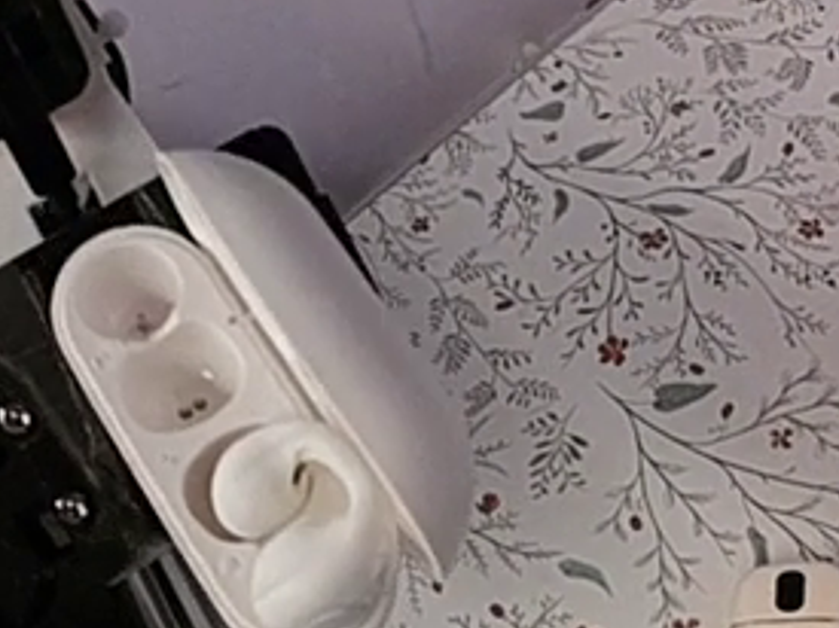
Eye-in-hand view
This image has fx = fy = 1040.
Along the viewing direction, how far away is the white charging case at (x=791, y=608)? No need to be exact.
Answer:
I'd say 15 in.
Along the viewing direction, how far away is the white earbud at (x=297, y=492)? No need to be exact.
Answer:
I'd say 5 in.
